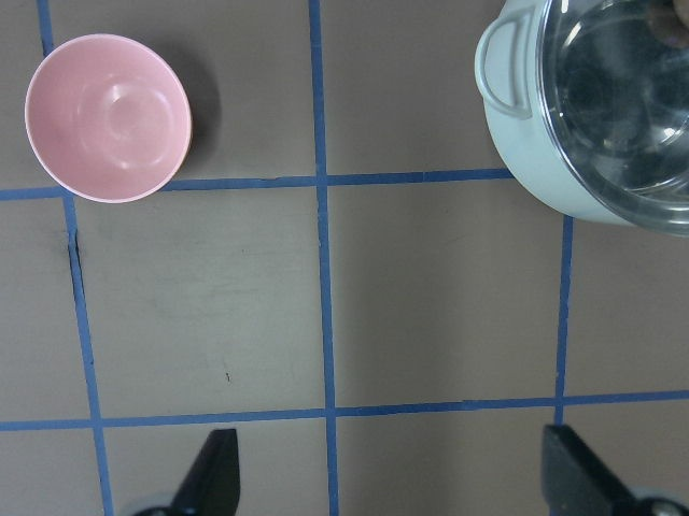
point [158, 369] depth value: 50.4 cm
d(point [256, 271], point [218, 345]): 8.6 cm
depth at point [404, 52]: 45.7 cm
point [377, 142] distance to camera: 47.1 cm
